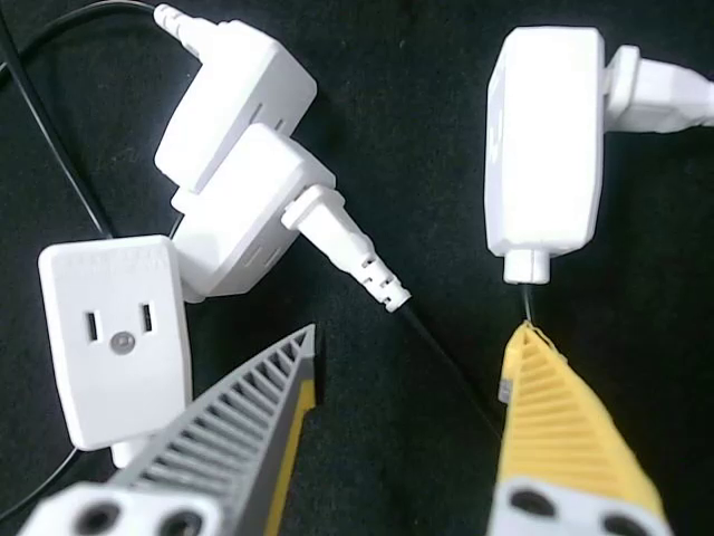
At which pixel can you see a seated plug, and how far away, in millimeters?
(658,89), 109 millimeters

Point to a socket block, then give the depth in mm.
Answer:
(547, 144), 106 mm

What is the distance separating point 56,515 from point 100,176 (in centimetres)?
14.5

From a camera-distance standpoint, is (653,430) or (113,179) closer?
(653,430)

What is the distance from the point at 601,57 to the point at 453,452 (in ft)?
0.33

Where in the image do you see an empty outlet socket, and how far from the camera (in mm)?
(116,335), 120 mm

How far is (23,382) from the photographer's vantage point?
0.19m

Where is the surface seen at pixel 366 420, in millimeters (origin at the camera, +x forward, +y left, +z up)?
(143, -6, -45)

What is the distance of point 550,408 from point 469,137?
7.8cm

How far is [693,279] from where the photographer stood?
0.399 ft

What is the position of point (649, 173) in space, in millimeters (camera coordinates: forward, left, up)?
(128, -76, 22)

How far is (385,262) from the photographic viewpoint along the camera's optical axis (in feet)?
0.48

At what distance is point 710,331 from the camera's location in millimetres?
119

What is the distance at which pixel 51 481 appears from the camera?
174 mm

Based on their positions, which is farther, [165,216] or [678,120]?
[165,216]

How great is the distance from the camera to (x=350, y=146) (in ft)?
0.51

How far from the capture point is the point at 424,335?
14.0cm

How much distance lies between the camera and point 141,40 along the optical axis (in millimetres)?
190

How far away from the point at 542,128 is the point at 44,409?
187mm

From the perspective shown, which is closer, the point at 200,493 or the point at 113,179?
the point at 200,493
